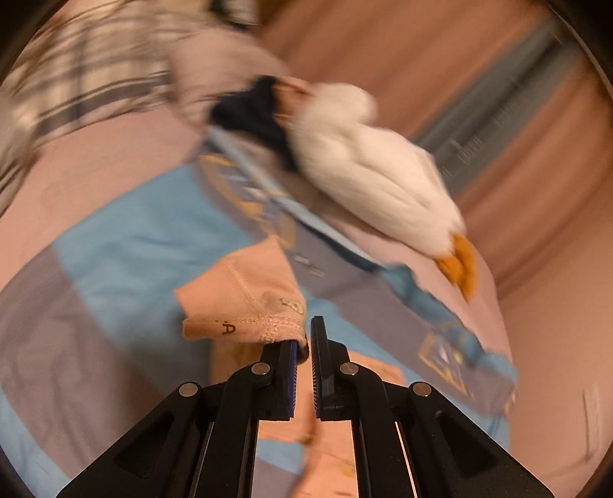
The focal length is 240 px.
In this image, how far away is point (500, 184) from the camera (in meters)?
0.82

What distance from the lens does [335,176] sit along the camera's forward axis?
1.187 feet

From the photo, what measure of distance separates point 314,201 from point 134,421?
0.44 m

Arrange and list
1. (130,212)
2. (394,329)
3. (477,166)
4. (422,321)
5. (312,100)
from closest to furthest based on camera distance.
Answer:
1. (130,212)
2. (312,100)
3. (394,329)
4. (422,321)
5. (477,166)

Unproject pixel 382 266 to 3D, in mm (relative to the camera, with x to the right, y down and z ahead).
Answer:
(146, 7, 428)

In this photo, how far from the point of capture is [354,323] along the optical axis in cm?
35.2

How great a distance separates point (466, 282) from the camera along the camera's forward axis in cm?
62.3

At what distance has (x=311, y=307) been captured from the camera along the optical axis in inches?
12.60

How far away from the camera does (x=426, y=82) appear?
715 mm

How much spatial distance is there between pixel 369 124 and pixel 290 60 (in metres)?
0.91

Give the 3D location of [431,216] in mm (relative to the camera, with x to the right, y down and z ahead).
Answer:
(251, -92, 412)

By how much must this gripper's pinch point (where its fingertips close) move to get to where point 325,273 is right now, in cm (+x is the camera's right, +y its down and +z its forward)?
(3.3, -1.7, 25.5)

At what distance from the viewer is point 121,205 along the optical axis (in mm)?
215

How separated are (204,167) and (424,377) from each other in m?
0.55

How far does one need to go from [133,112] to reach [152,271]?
413mm

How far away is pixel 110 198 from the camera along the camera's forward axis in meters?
0.22

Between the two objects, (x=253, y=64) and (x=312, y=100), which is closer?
(x=312, y=100)

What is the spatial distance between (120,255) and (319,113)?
0.34m

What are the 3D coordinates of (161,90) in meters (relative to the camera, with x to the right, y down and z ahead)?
(-0.347, -0.416, 0.373)

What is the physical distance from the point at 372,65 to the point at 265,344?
1.19 metres

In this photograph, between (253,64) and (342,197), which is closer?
(342,197)

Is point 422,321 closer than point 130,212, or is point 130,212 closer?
point 130,212

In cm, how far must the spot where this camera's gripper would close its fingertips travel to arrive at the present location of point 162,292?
16.8

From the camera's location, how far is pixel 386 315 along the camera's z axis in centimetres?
41.4

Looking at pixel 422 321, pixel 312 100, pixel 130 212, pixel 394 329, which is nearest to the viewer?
pixel 130 212

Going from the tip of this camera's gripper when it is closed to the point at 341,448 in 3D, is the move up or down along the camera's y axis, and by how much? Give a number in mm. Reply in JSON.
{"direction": "down", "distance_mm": 184}

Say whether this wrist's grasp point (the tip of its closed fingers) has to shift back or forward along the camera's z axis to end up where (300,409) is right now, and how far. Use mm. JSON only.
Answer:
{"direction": "forward", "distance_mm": 92}
